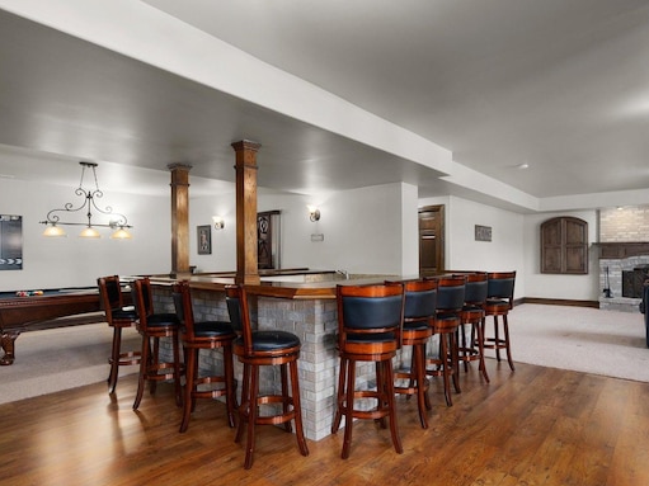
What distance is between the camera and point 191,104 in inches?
117

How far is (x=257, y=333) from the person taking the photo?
2667 millimetres

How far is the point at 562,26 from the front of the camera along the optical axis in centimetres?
245

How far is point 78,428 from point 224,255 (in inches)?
241

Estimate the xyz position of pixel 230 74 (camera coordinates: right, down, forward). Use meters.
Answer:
(-0.63, -1.14, 2.76)

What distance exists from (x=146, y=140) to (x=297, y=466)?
10.5ft

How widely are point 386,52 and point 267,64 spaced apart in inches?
34.6

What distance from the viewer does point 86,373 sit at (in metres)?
4.34

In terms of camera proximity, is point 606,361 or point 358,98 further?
point 606,361

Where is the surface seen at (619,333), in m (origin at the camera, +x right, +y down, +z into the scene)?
(4.65, 1.42, 6.05)

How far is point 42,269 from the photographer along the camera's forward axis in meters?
7.44

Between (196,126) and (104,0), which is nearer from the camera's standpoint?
(104,0)

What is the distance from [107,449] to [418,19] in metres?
3.32

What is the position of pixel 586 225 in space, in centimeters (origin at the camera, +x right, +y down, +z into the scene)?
(630, -42, 933)

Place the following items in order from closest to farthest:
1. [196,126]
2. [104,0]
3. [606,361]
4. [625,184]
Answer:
1. [104,0]
2. [196,126]
3. [606,361]
4. [625,184]

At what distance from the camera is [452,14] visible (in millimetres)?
2358

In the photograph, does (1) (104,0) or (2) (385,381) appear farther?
(2) (385,381)

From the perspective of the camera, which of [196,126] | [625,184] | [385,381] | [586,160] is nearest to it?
[385,381]

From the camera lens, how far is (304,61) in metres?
2.96

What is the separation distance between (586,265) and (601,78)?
298 inches

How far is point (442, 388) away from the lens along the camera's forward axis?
362 cm

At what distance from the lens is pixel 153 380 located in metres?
3.61

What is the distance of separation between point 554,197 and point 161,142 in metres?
8.69
